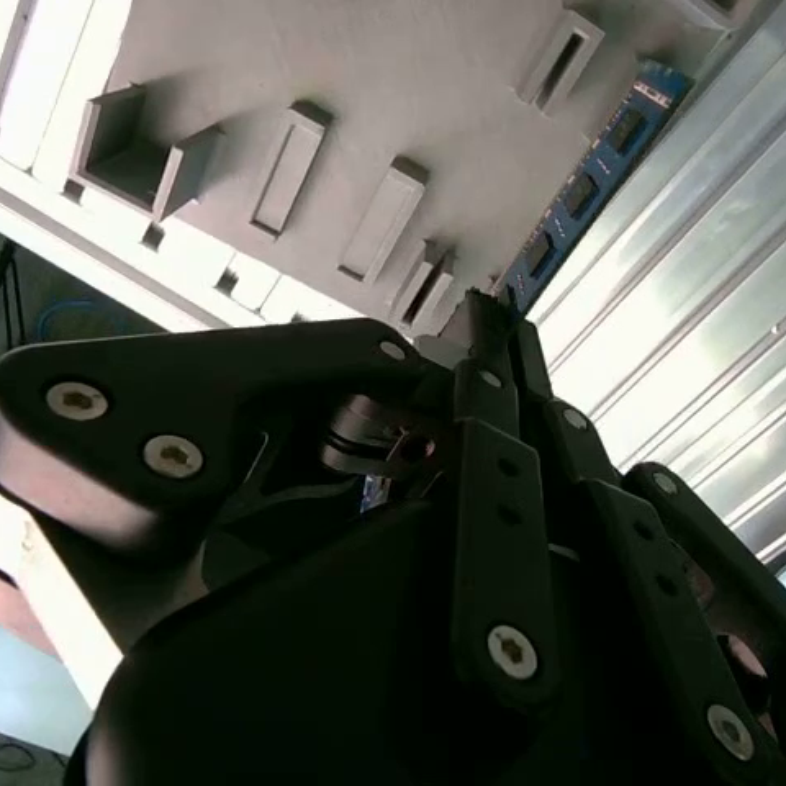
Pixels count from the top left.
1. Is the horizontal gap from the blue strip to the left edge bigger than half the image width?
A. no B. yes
B
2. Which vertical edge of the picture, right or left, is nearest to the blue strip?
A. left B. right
B
